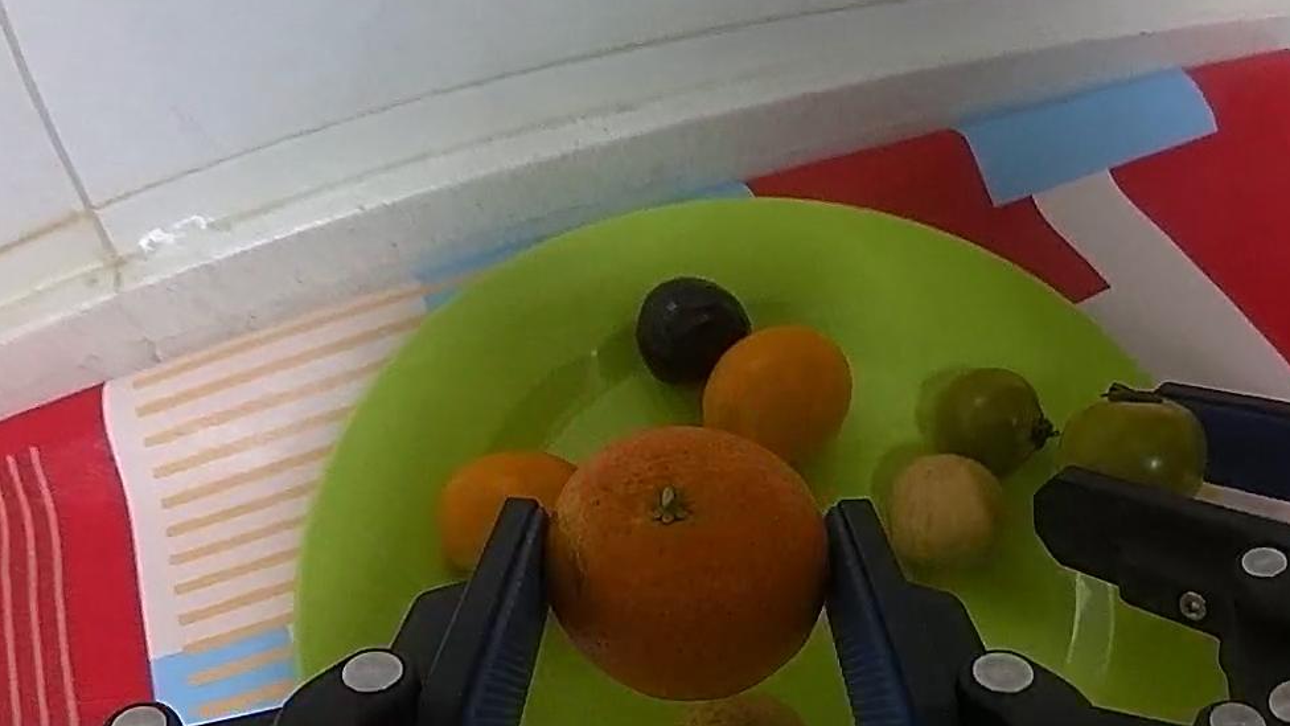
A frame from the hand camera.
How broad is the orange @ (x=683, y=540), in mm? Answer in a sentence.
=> The true width of the orange @ (x=683, y=540) is 36 millimetres.
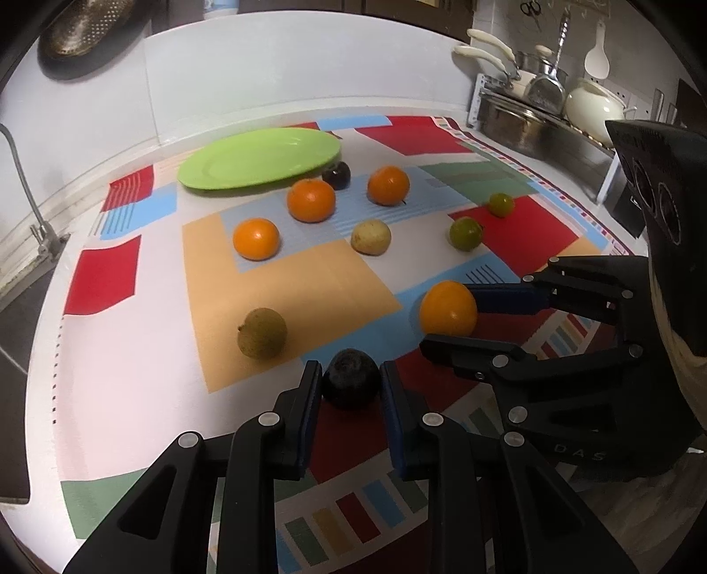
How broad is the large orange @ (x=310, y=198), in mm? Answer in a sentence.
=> The true width of the large orange @ (x=310, y=198) is 40 millimetres.
